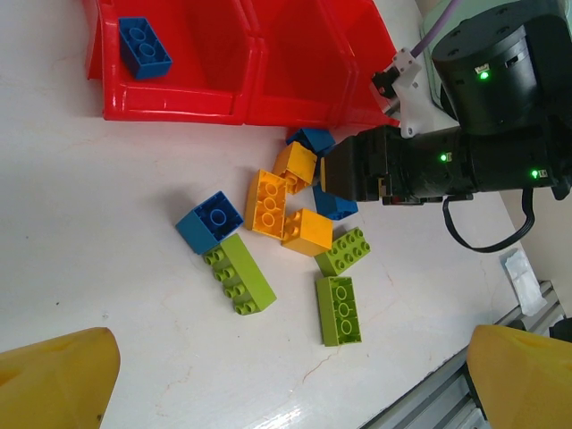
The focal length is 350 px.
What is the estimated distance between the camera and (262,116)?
1.068 feet

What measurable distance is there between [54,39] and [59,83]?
4.1 cm

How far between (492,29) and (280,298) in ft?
0.833

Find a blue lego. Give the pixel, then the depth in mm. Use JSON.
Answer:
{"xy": [144, 46], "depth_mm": 295}

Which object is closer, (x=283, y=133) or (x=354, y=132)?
(x=283, y=133)

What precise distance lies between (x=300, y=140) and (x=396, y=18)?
0.488m

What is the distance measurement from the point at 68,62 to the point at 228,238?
19.2 centimetres

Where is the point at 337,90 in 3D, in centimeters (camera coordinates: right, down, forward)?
(5.4, -13.0, 37.1)

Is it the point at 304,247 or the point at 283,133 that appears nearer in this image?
the point at 304,247

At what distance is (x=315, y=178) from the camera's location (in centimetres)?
39.4

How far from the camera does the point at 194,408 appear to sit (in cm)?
25.1

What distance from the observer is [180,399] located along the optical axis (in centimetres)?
24.8

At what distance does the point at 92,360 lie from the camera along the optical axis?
8.4 cm

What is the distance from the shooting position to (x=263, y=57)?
29.8 centimetres

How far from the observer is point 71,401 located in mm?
77

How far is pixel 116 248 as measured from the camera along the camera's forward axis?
0.256m

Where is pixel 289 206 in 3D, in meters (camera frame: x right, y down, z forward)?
(0.003, -0.008, 0.367)
